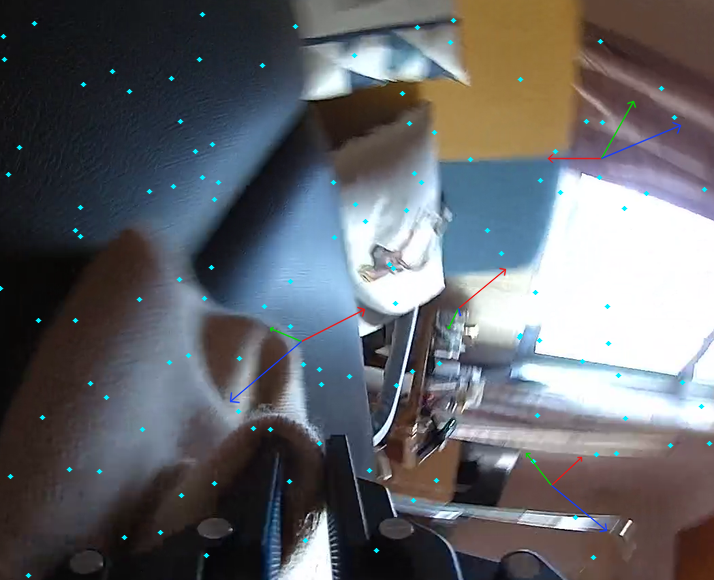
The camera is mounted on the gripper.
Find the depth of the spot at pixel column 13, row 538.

5 centimetres

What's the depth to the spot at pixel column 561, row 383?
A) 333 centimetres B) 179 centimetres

B

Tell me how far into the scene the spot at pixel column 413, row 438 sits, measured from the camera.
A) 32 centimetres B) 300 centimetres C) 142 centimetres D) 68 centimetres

C

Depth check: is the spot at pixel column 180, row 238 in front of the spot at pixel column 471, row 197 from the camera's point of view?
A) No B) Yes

B

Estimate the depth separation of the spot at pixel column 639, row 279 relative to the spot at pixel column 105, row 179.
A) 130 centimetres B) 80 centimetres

A

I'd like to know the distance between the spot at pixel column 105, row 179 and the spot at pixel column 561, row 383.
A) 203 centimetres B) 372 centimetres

A

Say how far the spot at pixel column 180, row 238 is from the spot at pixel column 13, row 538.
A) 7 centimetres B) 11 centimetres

B

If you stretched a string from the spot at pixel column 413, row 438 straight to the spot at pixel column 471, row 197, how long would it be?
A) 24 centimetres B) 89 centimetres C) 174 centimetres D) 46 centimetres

B

